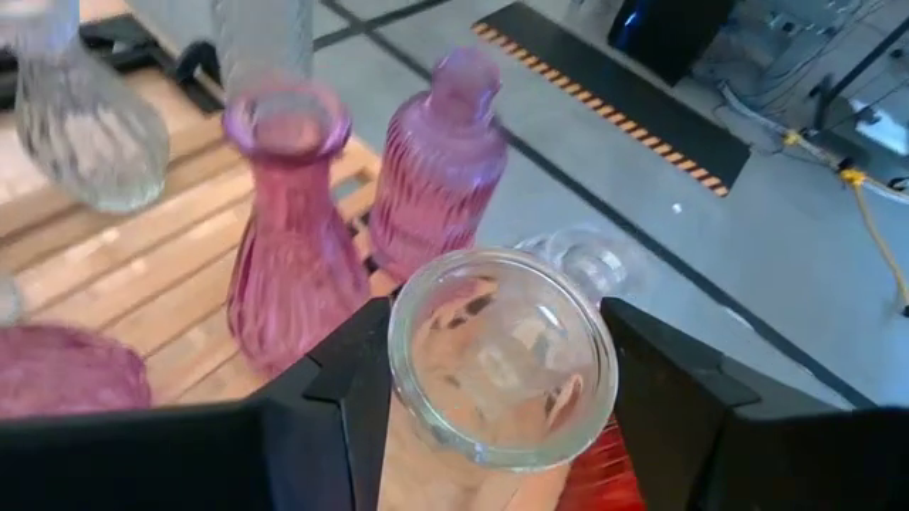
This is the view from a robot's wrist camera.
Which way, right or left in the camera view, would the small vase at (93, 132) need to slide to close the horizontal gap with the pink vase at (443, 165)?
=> right
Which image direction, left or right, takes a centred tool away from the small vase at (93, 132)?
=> right
